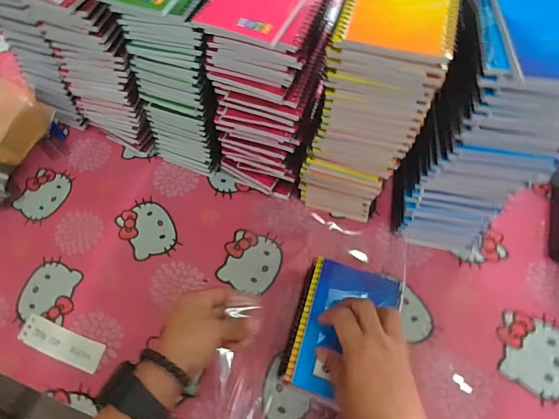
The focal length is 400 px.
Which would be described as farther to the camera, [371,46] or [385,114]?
[385,114]

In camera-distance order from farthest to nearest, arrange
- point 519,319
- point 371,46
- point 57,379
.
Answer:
point 519,319 > point 57,379 > point 371,46

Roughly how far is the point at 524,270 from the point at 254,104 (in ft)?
1.25

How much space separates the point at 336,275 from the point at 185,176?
10.17 inches

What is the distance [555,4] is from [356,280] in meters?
0.30

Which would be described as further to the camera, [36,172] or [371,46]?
[36,172]

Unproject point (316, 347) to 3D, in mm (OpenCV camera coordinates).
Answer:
(32, 133, 427)

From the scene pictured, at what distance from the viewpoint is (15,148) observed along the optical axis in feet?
1.66

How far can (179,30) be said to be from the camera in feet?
1.21

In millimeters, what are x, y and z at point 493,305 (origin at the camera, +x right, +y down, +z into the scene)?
(239, 105, 523)

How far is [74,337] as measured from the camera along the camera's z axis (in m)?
0.47

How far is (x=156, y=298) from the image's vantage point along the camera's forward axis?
50.0 centimetres

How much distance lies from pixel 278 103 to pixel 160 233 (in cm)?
25.0

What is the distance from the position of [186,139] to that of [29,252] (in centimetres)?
26.0

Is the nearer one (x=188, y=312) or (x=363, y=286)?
(x=188, y=312)

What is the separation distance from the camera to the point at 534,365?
49.5 cm

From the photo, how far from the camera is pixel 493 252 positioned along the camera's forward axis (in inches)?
21.69

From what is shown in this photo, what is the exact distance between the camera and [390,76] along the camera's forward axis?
13.73 inches

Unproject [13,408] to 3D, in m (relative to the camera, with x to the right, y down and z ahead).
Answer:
(-0.819, 0.608, 1.210)

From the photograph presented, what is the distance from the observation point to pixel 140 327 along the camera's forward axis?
484 mm

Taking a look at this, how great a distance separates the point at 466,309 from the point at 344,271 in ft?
0.53

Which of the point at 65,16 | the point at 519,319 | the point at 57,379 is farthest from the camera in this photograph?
the point at 519,319

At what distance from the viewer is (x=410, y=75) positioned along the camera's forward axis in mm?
342
